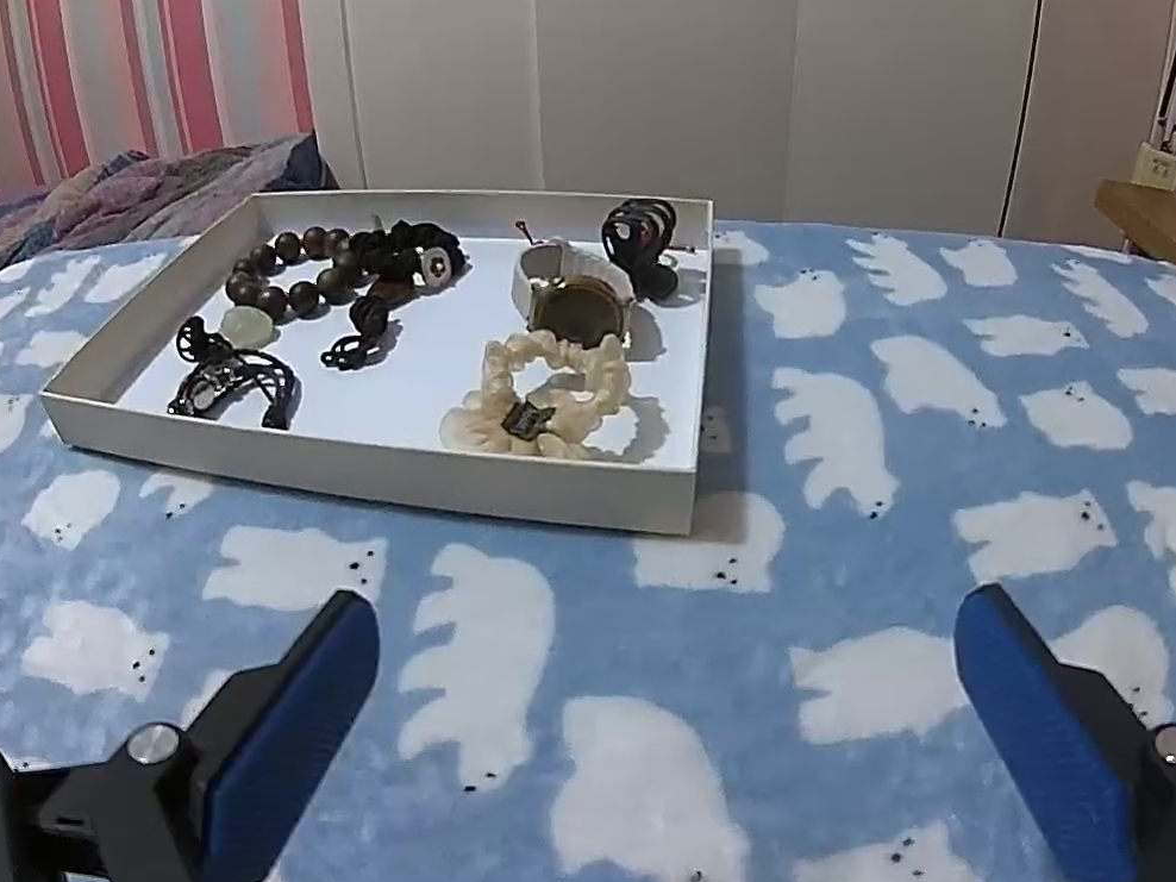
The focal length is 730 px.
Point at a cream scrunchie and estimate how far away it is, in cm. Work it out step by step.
Location: (548, 396)
Opposite edges: (478, 388), (627, 401)
Apparent size = sqrt((627 - 478)**2 + (401 - 388)**2) = 150 px
Actual size ~ 6.4 cm
Depth = focal length * actual size / apparent size = 730 * 6.4 / 150 = 31.1 cm
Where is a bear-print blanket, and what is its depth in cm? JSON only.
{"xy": [850, 432], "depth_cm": 32.8}
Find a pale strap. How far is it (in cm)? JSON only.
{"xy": [570, 302], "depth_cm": 34.5}
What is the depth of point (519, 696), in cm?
21.9
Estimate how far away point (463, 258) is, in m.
0.43
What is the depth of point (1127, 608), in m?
0.24
